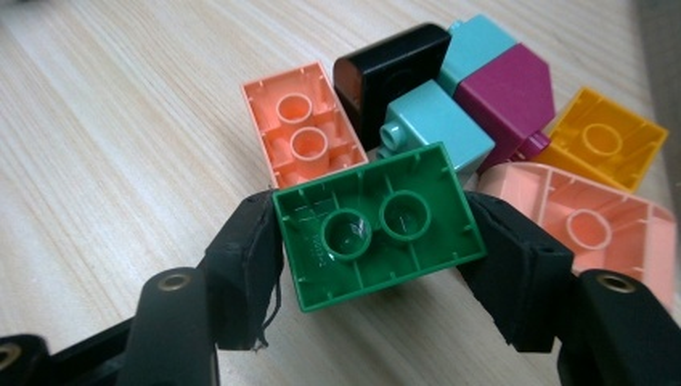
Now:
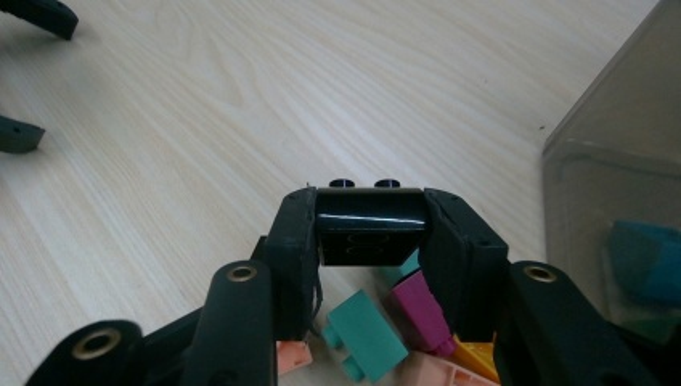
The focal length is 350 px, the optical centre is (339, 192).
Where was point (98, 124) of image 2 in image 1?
out of view
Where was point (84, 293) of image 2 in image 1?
[93, 130]
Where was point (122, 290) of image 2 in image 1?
[136, 126]
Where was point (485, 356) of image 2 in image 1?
[586, 158]
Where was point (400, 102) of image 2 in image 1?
out of view
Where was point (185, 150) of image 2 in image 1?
out of view
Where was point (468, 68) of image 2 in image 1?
out of view
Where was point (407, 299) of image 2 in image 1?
[484, 90]
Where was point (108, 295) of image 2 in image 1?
[120, 131]
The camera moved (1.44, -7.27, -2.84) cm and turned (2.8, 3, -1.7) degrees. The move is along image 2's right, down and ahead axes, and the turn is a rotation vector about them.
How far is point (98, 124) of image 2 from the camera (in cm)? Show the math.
Same point in image 1: out of view, so can't triangulate
Depth by eye ~ 21.7 cm
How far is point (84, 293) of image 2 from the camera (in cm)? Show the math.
Same point in image 1: (93, 130)
Lens distortion: small
Corrected for the turn = (93, 130) rotated by (-2.8, -3, 1.7) degrees = (69, 138)
Parallax in y = 138 - 293 = -155 px
Pixels from centre = 138 - 192 = -54 px
Depth = (focal length * move down - pixels from centre * move ahead) / parallax = (350 * (-7.27) - (-54) * (-2.84)) / (-155) = (-2544.5 - 153.36) / (-155) = -2697.86 / (-155) = 17.4 cm
